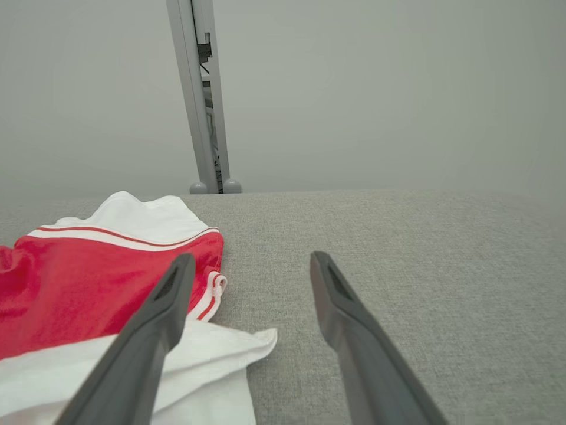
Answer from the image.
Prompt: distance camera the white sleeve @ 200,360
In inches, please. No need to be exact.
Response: It's 5 inches away.

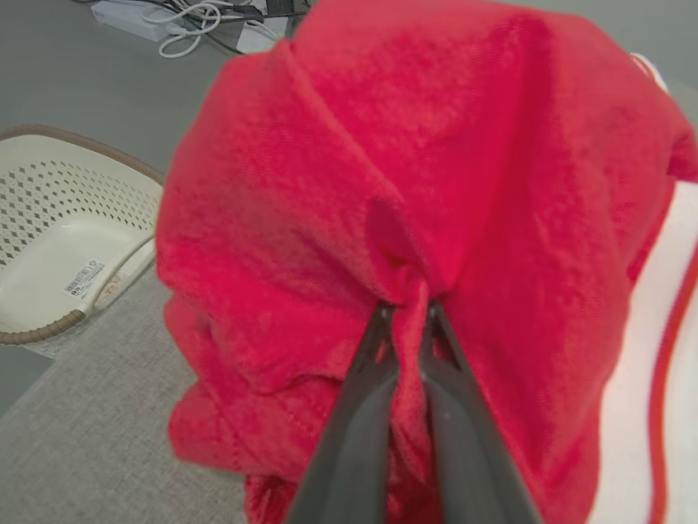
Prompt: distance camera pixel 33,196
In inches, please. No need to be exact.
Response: It's 24 inches away.

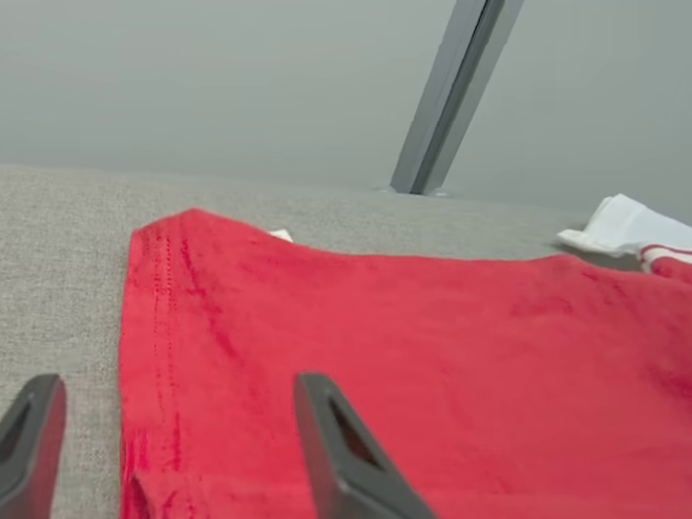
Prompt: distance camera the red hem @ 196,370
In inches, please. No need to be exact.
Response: It's 7 inches away.

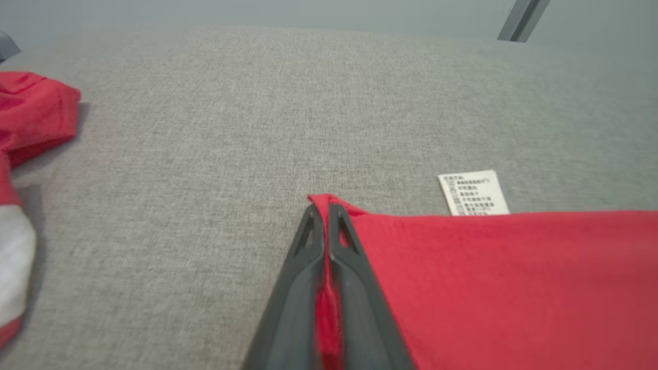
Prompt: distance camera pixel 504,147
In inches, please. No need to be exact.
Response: It's 6 inches away.

